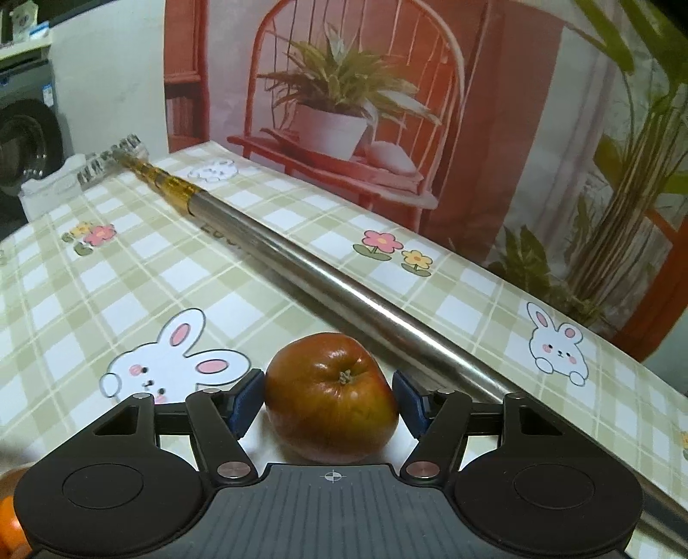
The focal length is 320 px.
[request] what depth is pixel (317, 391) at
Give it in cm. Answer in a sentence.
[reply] That's 11.5 cm.
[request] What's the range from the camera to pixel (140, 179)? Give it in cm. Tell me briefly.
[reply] 37.3 cm, roughly.
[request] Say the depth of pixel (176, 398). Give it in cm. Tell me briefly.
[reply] Roughly 17.2 cm.
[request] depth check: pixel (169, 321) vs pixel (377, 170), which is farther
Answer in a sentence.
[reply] Pixel (377, 170) is further.
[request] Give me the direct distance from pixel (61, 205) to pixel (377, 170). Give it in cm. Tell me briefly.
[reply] About 50.2 cm apart.
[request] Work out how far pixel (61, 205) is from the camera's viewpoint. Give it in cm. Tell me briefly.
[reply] Estimated at 31.9 cm.
